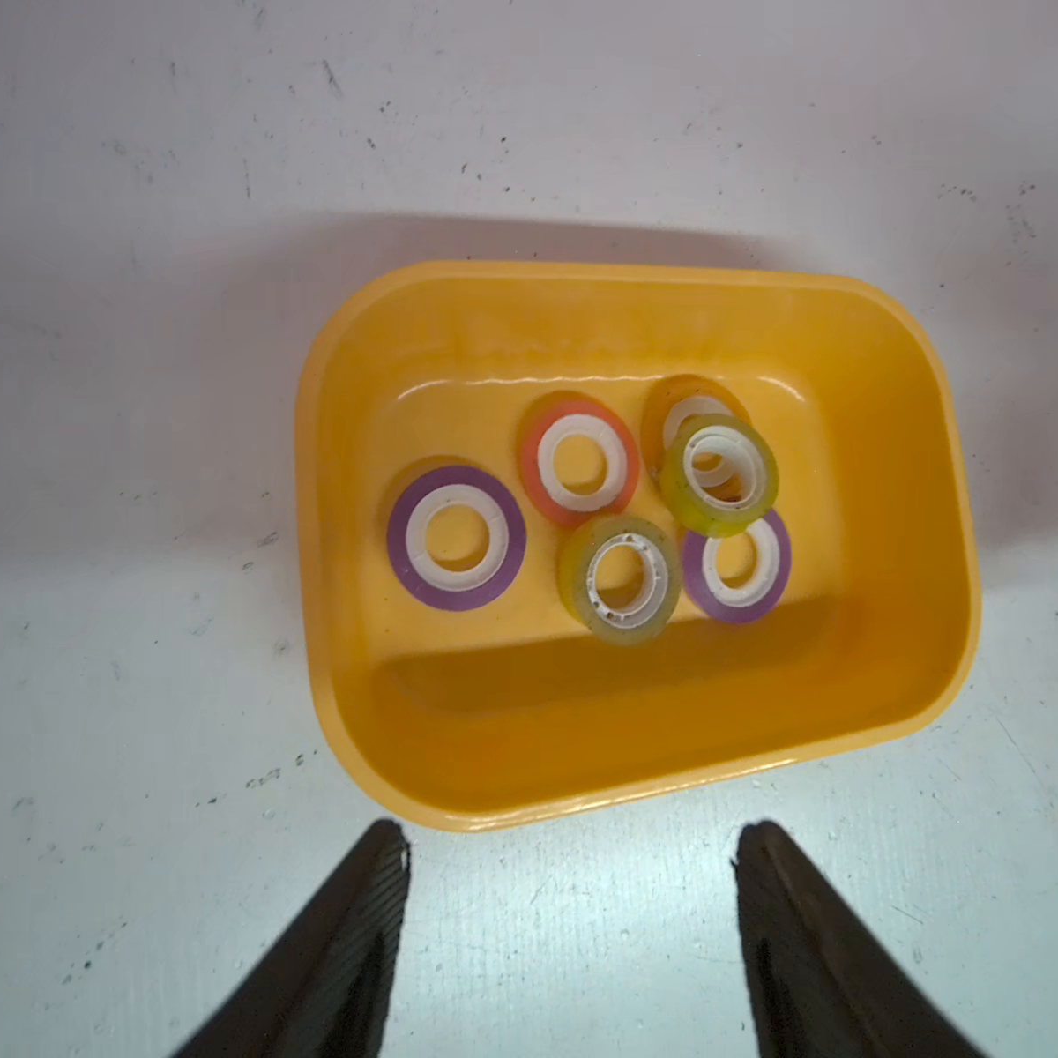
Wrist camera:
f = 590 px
<question>I'm about to grab the purple roll at (452, 487). How wide is it (cm)? Just the number.</question>
<answer>5.5</answer>
<question>How far into the scene is the purple roll at (452, 487), counting from the camera (cm)? Just the number.</question>
<answer>24.2</answer>
